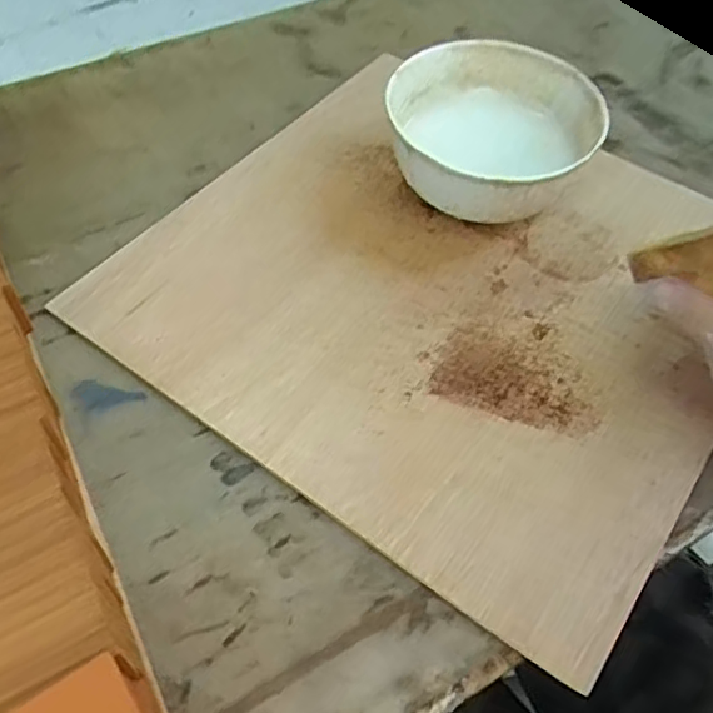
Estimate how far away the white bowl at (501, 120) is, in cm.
56.4
